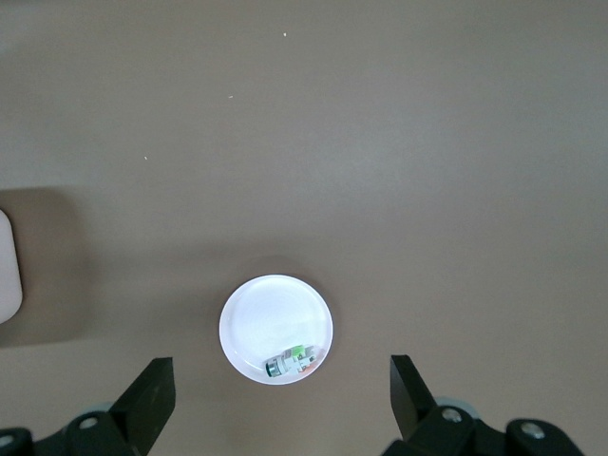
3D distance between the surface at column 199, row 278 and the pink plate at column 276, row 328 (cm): 15
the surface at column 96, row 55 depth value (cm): 57
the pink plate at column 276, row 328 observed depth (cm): 60
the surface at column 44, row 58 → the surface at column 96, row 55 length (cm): 8
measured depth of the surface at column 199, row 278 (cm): 60
